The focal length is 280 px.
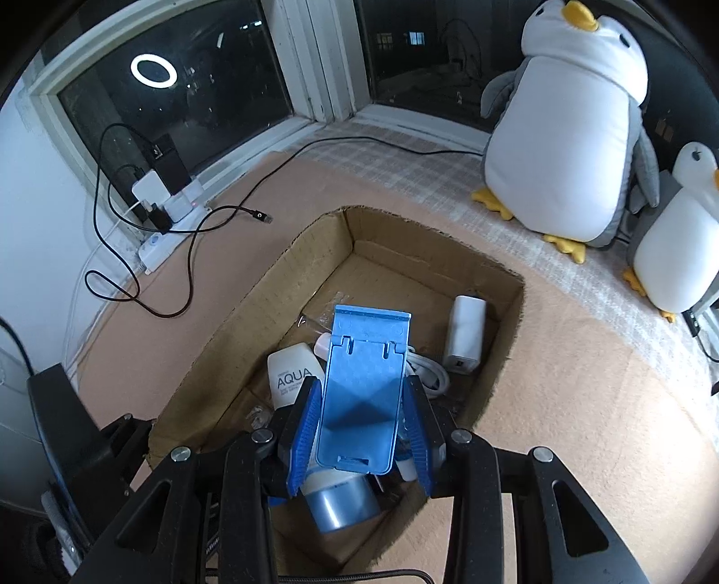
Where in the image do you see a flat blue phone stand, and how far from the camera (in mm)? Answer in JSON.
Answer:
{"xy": [364, 391], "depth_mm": 121}

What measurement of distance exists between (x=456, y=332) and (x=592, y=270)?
213 mm

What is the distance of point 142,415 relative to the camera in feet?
0.72

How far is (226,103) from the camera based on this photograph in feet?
1.11

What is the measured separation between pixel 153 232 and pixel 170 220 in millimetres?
50

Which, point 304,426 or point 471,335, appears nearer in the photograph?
point 304,426

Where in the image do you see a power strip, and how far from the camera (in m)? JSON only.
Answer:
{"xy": [155, 245], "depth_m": 0.309}

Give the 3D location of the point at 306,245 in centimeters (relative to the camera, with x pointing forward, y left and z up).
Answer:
(22.0, 4.5, 5.4)

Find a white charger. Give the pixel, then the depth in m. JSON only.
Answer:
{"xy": [465, 335], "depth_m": 0.174}

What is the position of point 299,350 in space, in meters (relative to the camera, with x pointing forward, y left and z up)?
(0.212, 0.048, -0.030)

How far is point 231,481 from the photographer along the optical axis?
0.06 metres

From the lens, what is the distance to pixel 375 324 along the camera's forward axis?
0.423 ft

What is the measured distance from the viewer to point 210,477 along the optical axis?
6.3cm

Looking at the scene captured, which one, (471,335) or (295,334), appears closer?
(471,335)

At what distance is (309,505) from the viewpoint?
0.14 m

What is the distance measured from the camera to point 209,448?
193 mm

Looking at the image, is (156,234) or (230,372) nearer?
(230,372)

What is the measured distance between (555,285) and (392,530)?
9.95 inches

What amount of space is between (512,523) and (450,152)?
453 mm

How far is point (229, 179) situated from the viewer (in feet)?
1.28
